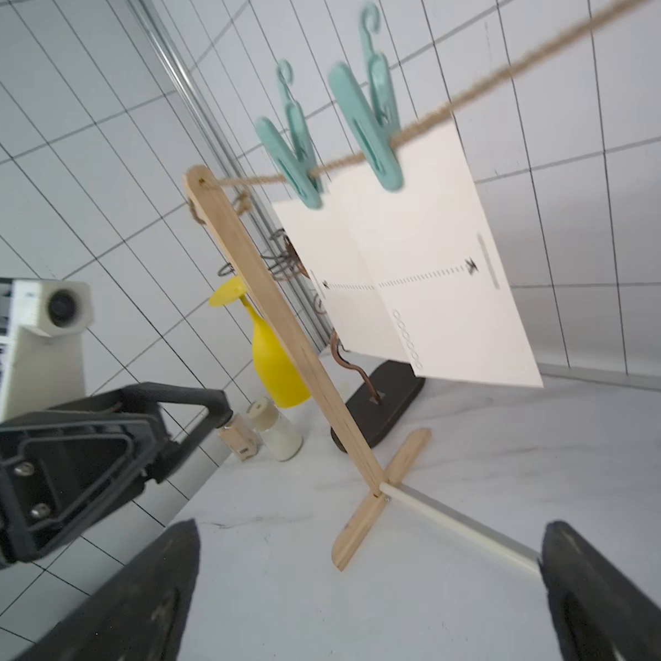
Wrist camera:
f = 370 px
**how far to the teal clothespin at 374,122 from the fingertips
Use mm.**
Distance is 169 millimetres.

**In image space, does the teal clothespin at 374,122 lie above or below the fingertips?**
In the image, the teal clothespin at 374,122 is above the fingertips.

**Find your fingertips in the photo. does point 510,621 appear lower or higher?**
In the photo, point 510,621 appears lower than the fingertips.

